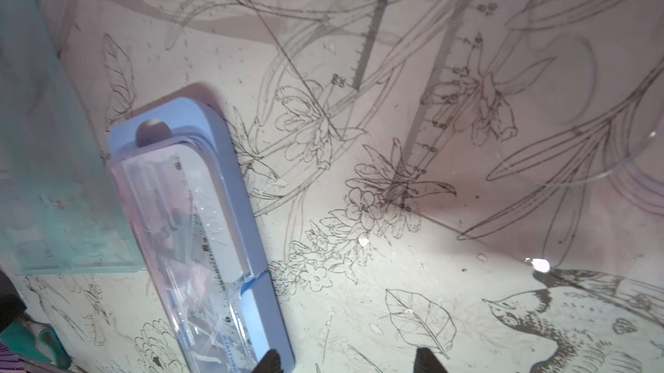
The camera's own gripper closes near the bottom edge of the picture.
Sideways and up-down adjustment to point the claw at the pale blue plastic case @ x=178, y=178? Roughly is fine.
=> Adjust 106 mm to the left and 38 mm up.
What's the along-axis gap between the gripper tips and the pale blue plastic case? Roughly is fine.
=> 88 mm from the fingertips.
